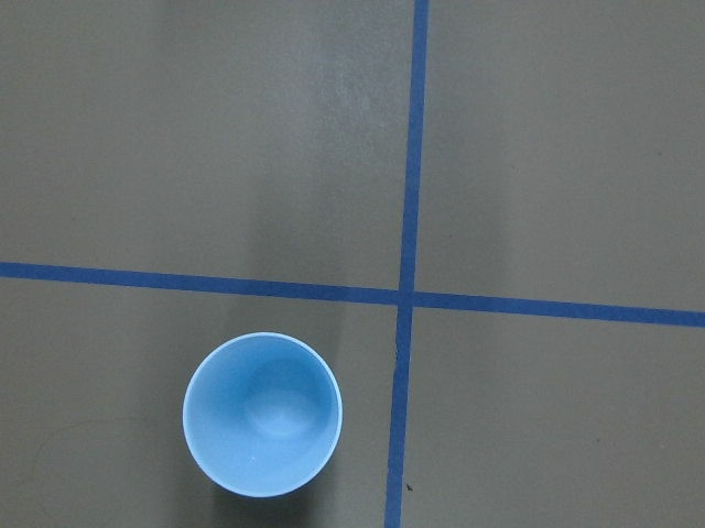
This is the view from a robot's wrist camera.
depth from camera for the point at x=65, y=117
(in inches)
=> Looks like 13.7 inches.
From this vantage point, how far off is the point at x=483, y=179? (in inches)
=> Its depth is about 13.6 inches.
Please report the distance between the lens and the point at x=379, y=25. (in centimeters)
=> About 35.8 centimeters from the camera.
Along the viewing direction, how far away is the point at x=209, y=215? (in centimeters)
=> Somewhere near 34.0 centimeters.
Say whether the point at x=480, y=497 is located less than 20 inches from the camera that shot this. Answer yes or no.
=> yes
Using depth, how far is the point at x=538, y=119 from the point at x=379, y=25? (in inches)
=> Somewhere around 5.1 inches.
